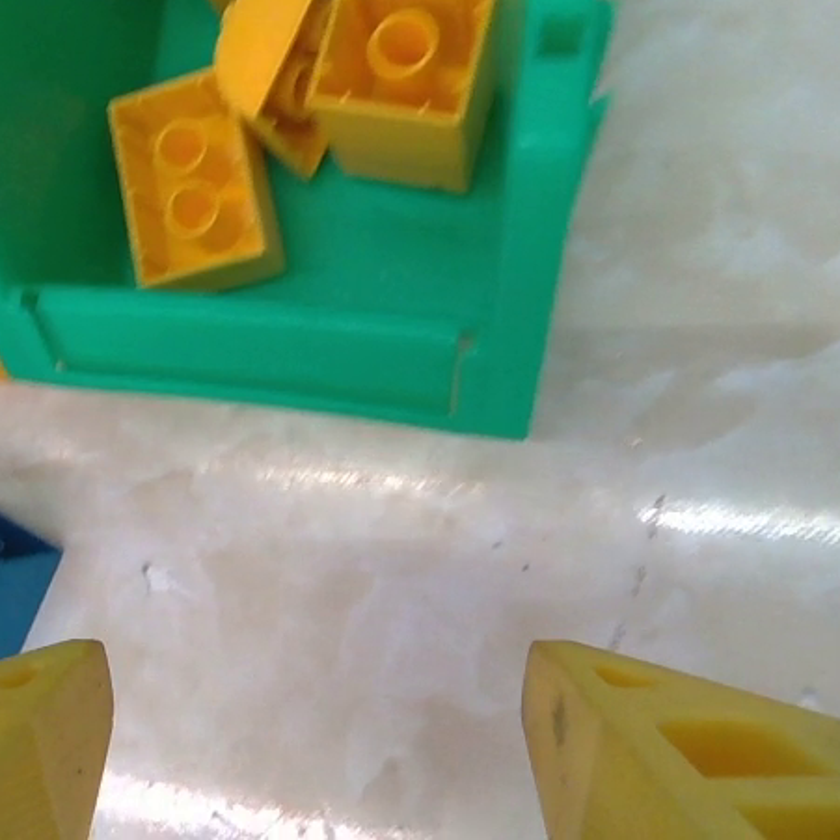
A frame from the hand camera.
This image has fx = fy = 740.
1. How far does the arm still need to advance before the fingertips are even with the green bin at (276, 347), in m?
0.071
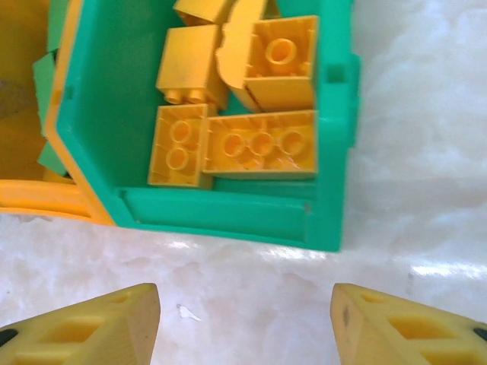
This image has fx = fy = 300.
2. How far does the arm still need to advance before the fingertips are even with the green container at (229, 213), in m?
0.050
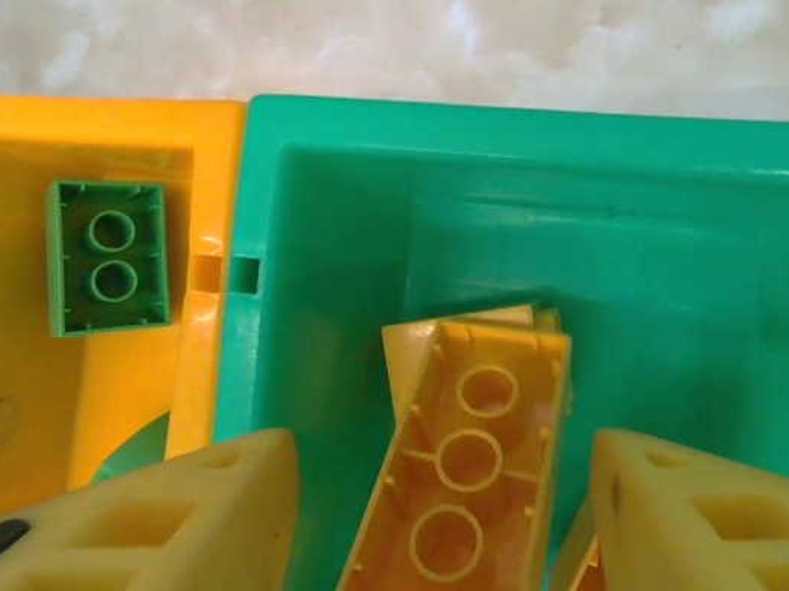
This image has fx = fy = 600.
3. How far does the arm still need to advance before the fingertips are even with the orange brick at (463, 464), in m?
0.016
